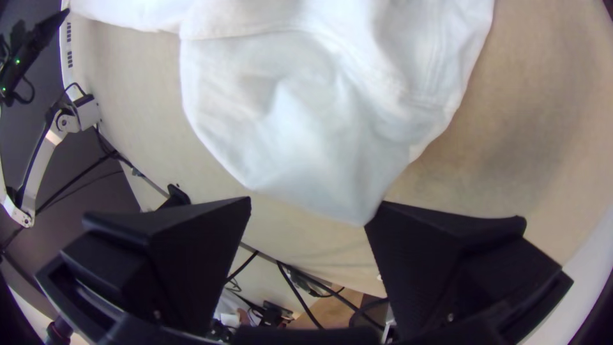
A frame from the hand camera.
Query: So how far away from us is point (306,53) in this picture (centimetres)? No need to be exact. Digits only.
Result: 11
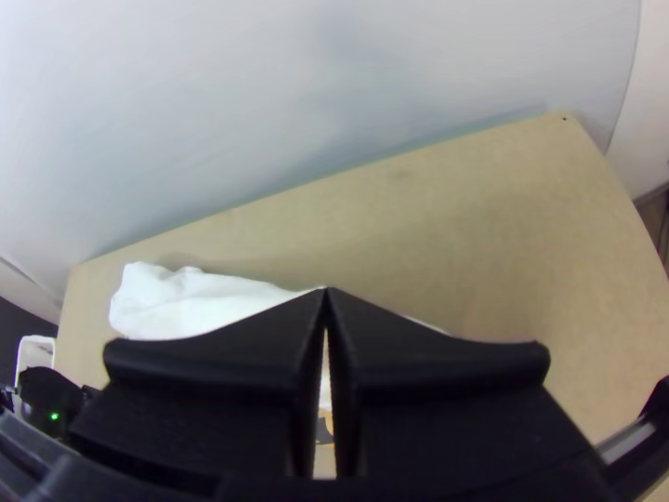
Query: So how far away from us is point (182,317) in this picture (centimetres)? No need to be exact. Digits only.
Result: 39
